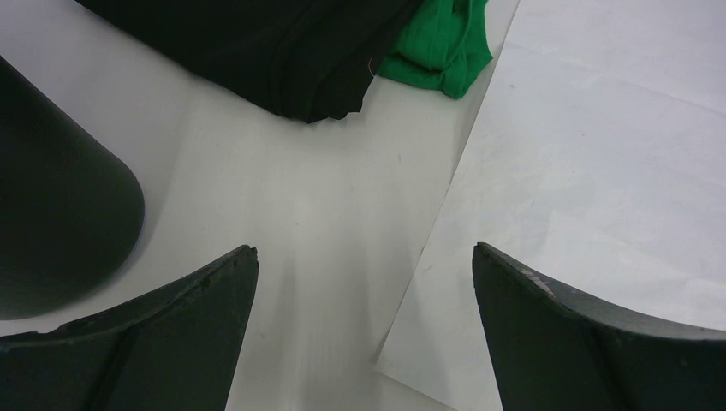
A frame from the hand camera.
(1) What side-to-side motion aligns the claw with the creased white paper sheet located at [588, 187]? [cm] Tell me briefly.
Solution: 13.8 cm to the right, approximately.
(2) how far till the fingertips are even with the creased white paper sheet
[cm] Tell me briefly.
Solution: Around 7.1 cm forward.
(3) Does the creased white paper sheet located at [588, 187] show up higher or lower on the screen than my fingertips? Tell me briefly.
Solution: In the picture, the creased white paper sheet located at [588, 187] appears higher than the fingertips.
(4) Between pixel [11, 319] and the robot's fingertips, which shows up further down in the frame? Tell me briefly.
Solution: In the frame, pixel [11, 319] appears further down.
